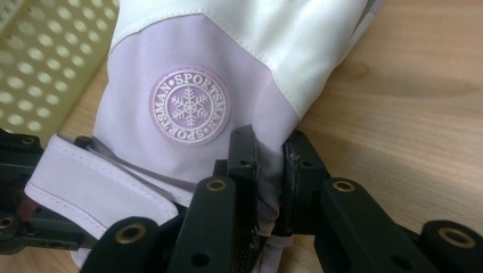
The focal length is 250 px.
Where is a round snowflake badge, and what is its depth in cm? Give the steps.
Pixel: (189, 106)
Opposite edges: (189, 67), (189, 143)
Span in pixels = 143 − 67 = 76 px
Real span ≈ 2.7 cm
Depth = focal length × real span / span in pixels = 250 × 2.7 / 76 = 8.9 cm
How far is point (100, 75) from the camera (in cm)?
26.1
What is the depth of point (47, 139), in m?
0.24
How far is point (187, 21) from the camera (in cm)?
8.6
